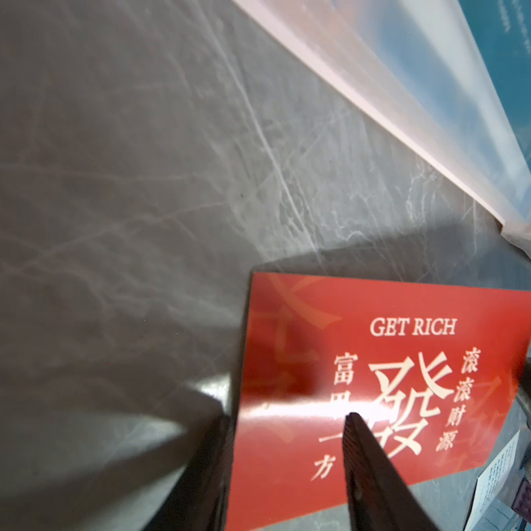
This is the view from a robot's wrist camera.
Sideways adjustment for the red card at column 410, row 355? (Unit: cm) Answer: 4.8 cm to the right, more or less.
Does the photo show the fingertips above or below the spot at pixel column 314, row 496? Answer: The fingertips appear above the spot at pixel column 314, row 496 in the photo.
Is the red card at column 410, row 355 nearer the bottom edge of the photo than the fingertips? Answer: No.
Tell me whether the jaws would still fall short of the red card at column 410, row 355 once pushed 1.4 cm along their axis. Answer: Yes.
